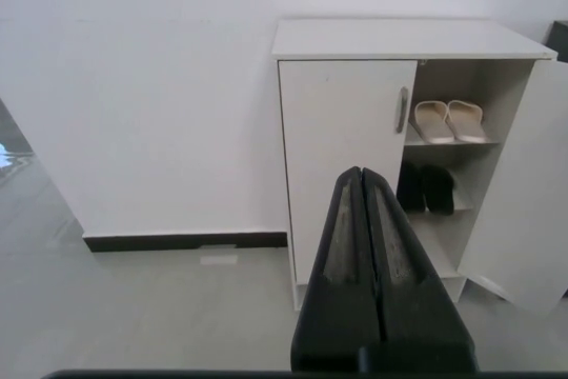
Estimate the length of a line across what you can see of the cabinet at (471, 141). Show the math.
Actual span ≈ 57.0 cm
Endpoints: (470, 279), (472, 20)
Apparent span = √((472 − 470)² + (279 − 20)²) = 259 px
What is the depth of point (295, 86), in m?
0.520
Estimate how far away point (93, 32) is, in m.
0.648
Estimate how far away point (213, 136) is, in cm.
80.6
